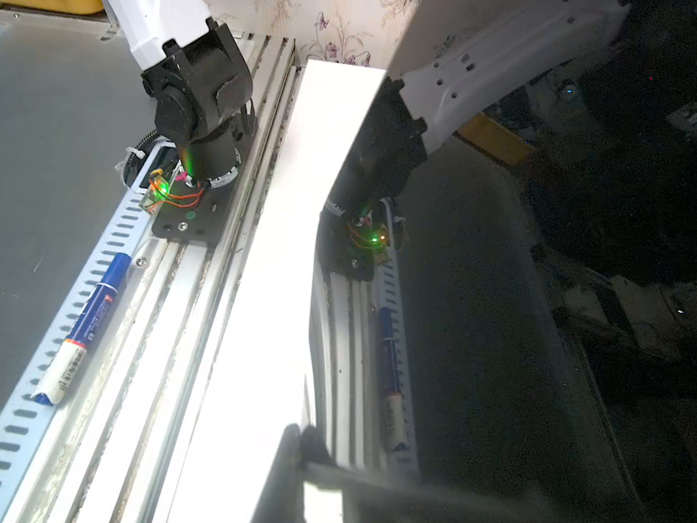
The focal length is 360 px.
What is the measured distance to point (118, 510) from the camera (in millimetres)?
251

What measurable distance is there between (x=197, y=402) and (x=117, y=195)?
9.56 inches

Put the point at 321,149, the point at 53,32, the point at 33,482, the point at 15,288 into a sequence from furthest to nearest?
the point at 53,32 → the point at 321,149 → the point at 15,288 → the point at 33,482

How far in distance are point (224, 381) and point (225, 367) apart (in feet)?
0.038

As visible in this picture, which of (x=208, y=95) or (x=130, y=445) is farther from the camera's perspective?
(x=208, y=95)

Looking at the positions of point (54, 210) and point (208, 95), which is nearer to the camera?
point (208, 95)

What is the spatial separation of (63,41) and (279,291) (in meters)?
0.559

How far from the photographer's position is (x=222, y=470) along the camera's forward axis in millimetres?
272

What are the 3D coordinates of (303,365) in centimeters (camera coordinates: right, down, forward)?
(-4.1, 8.4, 31.9)

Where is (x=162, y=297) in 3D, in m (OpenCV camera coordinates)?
(-0.180, 0.032, 0.332)

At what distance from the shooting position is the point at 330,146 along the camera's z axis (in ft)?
1.546

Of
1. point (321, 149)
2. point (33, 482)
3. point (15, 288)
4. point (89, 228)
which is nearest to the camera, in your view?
point (33, 482)

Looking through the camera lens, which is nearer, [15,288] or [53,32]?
[15,288]

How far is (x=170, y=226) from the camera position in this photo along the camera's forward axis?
1.193 ft

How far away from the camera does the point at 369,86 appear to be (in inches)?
21.63

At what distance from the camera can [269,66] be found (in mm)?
546

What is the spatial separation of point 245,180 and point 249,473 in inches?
11.20

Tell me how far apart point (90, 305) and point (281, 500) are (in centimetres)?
31.1

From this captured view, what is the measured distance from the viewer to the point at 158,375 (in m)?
0.298

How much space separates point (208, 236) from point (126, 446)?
186 millimetres

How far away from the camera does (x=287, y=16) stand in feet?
1.874

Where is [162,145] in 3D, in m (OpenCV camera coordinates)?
(-0.228, -0.132, 0.412)

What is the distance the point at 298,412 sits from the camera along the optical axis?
299 millimetres
